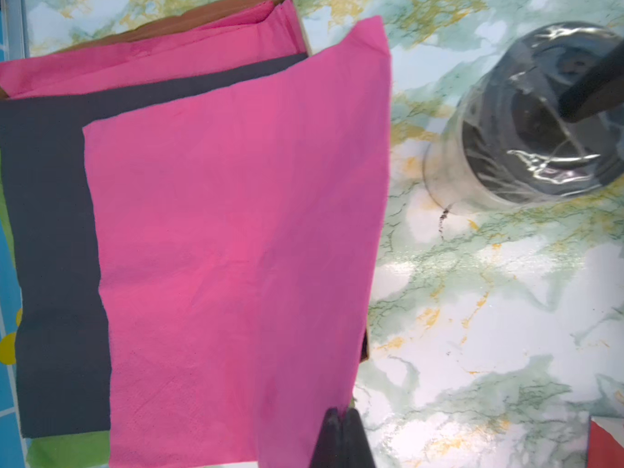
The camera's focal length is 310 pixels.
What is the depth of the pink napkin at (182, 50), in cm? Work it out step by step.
Real span ≈ 18.3 cm
Edges: (5, 90), (298, 24)
Apparent span = √((298 − 5)² + (90 − 24)²) = 300 px
Depth = focal length × real span / apparent span = 310 × 18.3 / 300 = 18.9 cm
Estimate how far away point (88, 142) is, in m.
0.188
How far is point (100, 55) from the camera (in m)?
0.180
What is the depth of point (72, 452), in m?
0.186
